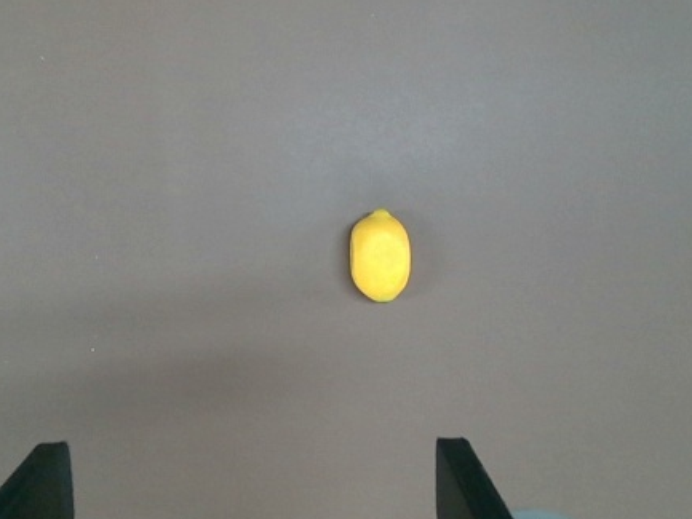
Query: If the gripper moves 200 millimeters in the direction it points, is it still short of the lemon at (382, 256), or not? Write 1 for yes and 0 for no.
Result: 1
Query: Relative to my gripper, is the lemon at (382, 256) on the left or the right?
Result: right
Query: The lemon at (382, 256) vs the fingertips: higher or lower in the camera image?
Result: higher
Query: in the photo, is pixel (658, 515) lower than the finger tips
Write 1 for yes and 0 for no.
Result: 1
